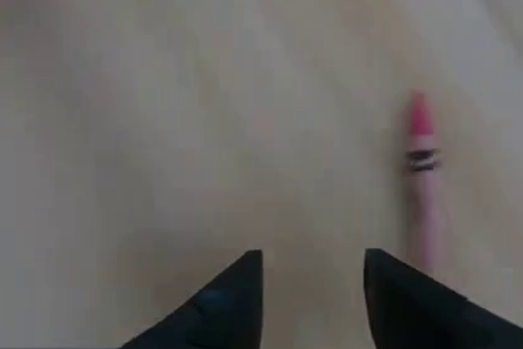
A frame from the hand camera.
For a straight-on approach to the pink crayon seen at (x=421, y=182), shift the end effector 3 cm to the right and 2 cm up.
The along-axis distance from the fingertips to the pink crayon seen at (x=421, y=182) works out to 2 cm.
